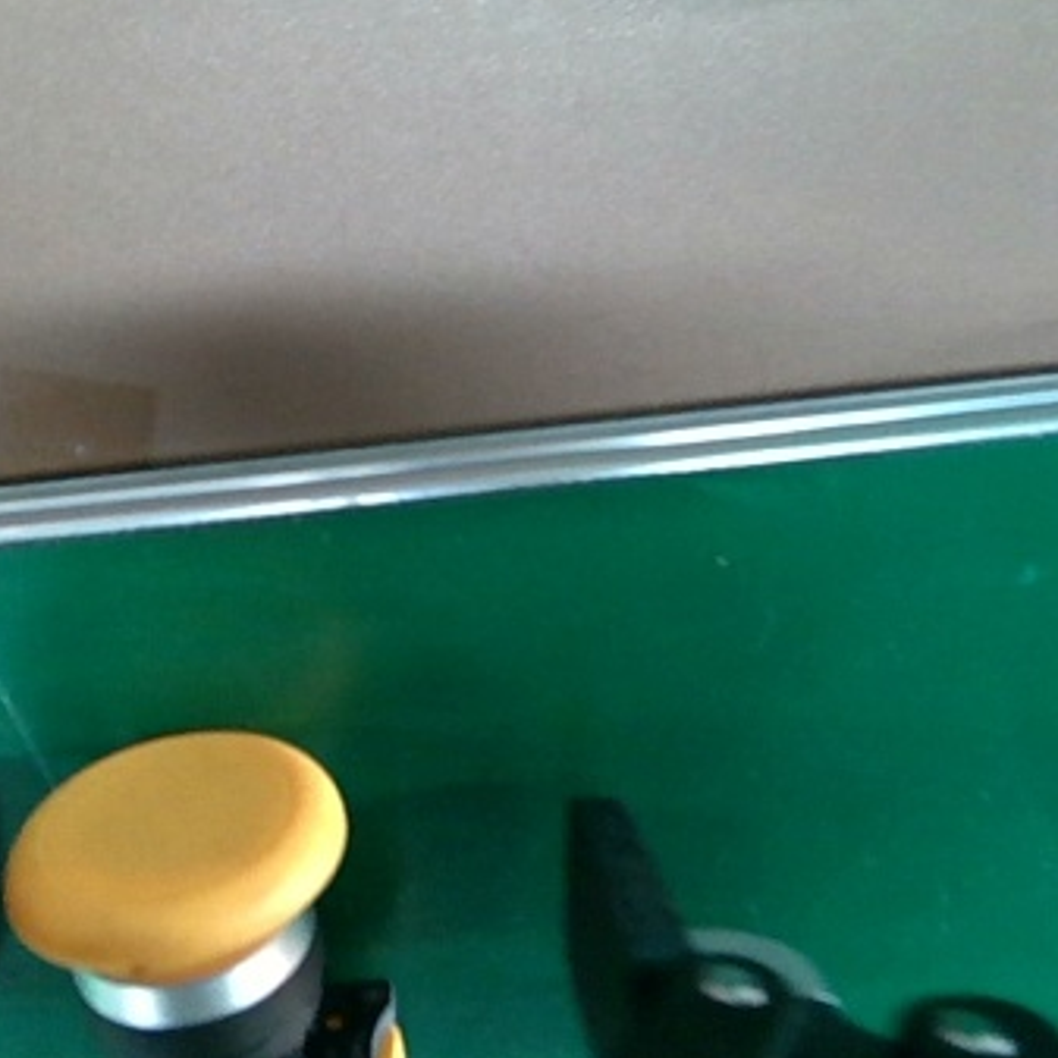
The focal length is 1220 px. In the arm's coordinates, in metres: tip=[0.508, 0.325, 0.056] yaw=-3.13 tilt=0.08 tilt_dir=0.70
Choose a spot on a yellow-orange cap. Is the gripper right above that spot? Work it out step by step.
Yellow-orange cap: at (183, 852)
Going straight down, the gripper lands at: (288, 846)
Error right in the picture ≈ -0.007 m
Error up in the picture ≈ 0.018 m
Picture right, in the arm's axes = (cos(yaw), sin(yaw)) = (cos(-3.13), sin(-3.13)) = (-1.000, -0.012)
Picture up, in the arm's axes = (-sin(yaw), cos(yaw)) = (0.012, -1.000)
Move = error right * picture right + error up * picture up = -0.007 * (-1.000, -0.012) + 0.018 * (0.012, -1.000) = (0.007, -0.018) m
Target = tip + move = (0.508, 0.325) + (0.007, -0.018) = (0.515, 0.307) m
Distance to move = sqrt(0.007^2 + (-0.018)^2) = 0.019 m
Lined up (within 0.02 m)? 0.019 < 0.02, so yes
